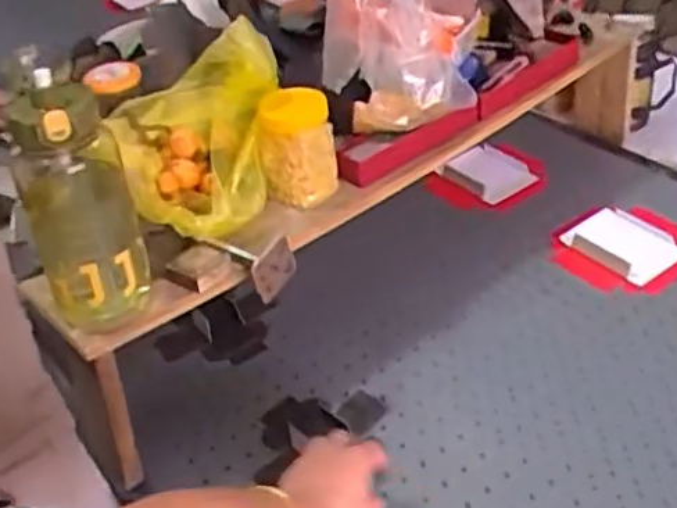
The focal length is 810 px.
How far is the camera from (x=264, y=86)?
882 millimetres

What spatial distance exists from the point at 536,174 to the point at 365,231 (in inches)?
12.04

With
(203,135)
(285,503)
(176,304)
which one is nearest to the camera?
(285,503)

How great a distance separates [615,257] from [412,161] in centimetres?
29.1

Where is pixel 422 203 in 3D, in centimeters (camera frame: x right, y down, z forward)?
(11.7, -7.1, 113.1)

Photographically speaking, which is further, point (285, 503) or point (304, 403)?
point (304, 403)

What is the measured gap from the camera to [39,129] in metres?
0.640

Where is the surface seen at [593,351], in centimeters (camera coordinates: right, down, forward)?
(28.2, 10.8, 90.0)

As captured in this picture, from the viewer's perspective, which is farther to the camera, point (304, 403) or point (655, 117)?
point (655, 117)

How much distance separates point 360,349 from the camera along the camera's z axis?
0.926 meters

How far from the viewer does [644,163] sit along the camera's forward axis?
121.5 cm

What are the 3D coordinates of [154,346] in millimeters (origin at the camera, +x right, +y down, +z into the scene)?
(-227, 114, 1002)

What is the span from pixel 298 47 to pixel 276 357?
43.9cm

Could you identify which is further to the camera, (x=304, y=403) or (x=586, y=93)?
(x=586, y=93)

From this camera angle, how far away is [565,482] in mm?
768

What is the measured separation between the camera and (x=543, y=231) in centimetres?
109.7

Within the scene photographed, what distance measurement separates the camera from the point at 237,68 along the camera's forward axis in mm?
896

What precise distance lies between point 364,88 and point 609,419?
0.436 m

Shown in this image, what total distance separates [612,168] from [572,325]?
0.377 m

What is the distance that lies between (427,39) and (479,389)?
1.303 ft

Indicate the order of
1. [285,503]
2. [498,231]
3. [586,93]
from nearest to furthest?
[285,503], [498,231], [586,93]

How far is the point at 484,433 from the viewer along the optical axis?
82.8cm

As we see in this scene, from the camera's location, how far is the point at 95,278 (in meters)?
0.717
